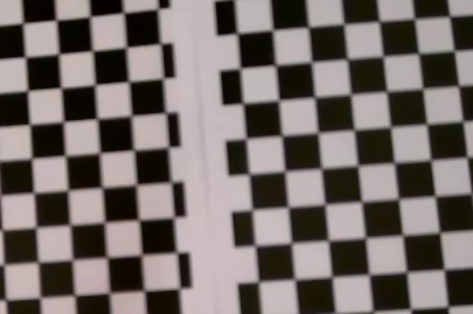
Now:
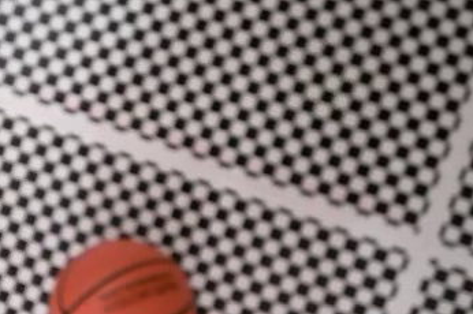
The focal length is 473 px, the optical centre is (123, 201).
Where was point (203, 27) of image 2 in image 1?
out of view
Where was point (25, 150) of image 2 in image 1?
out of view
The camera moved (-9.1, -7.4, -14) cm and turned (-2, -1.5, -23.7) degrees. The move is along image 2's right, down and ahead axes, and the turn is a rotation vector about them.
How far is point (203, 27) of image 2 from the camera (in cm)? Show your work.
Same point in image 1: out of view, so can't triangulate
Estimated depth ~ 21.9 cm
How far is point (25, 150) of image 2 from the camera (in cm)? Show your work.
Same point in image 1: out of view, so can't triangulate
Estimated depth ~ 22.2 cm
